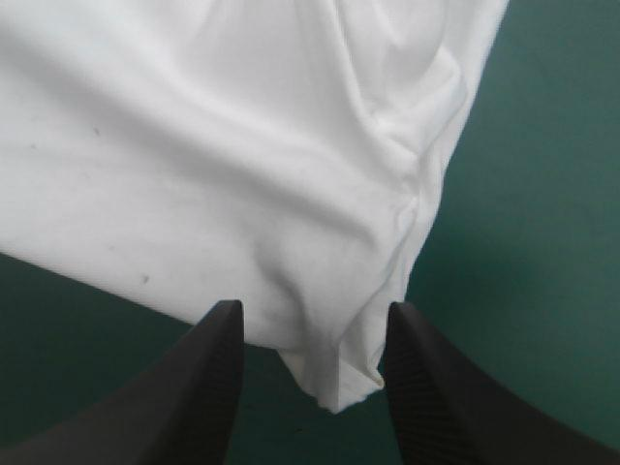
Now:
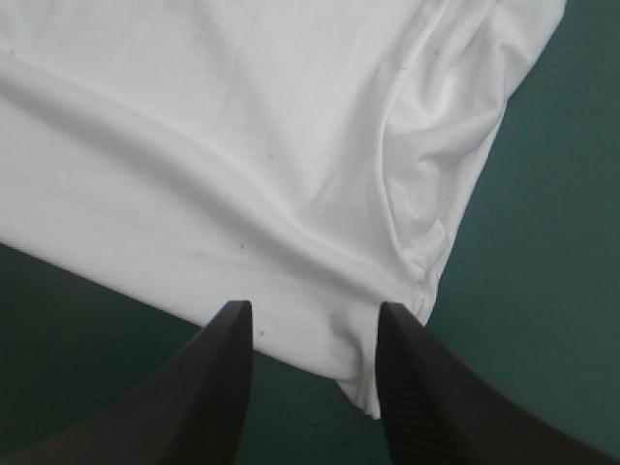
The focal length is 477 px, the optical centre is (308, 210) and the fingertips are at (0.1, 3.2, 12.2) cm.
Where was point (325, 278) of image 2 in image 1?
[239, 181]
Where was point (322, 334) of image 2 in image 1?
[244, 276]
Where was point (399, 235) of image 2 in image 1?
[365, 89]
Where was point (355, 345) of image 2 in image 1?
[294, 295]
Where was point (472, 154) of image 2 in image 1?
out of view
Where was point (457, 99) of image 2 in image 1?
out of view
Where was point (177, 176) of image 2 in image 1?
out of view
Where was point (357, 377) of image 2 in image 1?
[300, 347]
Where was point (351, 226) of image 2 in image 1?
[272, 76]
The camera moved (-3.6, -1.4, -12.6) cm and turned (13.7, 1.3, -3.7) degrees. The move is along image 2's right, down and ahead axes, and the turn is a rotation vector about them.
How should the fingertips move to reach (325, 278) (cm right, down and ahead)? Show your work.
Match in image 1: (239, 181)
Lens distortion: small
Corrected for the turn = (239, 181) rotated by (-13.7, -1.3, 3.7) degrees = (225, 291)
Disparity in x = 225 - 325 = -100 px
Pixels from centre = 225 - 308 = -83 px
Depth = (focal length * move right - pixels from centre * move ahead) / disparity = (477 * (-3.6) - (-83) * (-12.6)) / (-100) = (-1717.2 - 1045.8) / (-100) = -2763 / (-100) = 27.6 cm
Right of the camera = (x - centre x) * depth / focal length = (325 - 308) * 27.6 / 477 = 1.0 cm
Down from the camera = (y - centre y) * depth / focal length = (278 - 210) * 27.6 / 477 = 3.9 cm
Offset = (right, down, depth) - fingertips = (1.0, 3.9, 27.6) - (0.1, 3.2, 12.2) = (0.9, 0.7, 15.4) cm
Between the fingers? no
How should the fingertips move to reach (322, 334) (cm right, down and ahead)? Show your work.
Match in image 1: (244, 276)
Lens distortion: small
Corrected for the turn = (244, 276) rotated by (-13.7, -1.3, 3.7) degrees = (220, 394)
Disparity in x = 220 - 322 = -102 px
Pixels from centre = 220 - 308 = -88 px
Depth = (focal length * move right - pixels from centre * move ahead) / disparity = (477 * (-3.6) - (-88) * (-12.6)) / (-102) = (-1717.2 - 1108.8) / (-102) = -2826 / (-102) = 27.7 cm
Right of the camera = (x - centre x) * depth / focal length = (322 - 308) * 27.7 / 477 = 0.8 cm
Down from the camera = (y - centre y) * depth / focal length = (334 - 210) * 27.7 / 477 = 7.2 cm
Offset = (right, down, depth) - fingertips = (0.8, 7.2, 27.7) - (0.1, 3.2, 12.2) = (0.7, 4.0, 15.5) cm
Between the fingers? no
